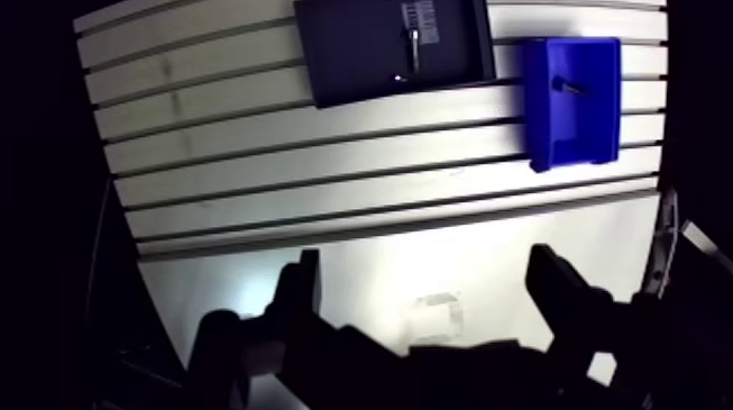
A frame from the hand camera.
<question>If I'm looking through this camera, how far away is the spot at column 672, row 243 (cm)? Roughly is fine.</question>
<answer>57 centimetres</answer>
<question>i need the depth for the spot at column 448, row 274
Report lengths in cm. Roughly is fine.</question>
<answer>59 centimetres</answer>
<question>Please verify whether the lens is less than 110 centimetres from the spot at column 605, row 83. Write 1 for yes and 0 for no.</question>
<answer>1</answer>
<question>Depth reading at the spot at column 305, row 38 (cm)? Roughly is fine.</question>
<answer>44 centimetres</answer>
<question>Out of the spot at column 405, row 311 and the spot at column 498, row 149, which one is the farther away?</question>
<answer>The spot at column 405, row 311</answer>
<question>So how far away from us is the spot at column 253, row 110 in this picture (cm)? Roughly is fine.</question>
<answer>50 centimetres</answer>
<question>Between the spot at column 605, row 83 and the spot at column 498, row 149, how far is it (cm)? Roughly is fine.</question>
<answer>16 centimetres</answer>
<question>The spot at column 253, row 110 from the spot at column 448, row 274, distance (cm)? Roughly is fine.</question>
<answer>34 centimetres</answer>
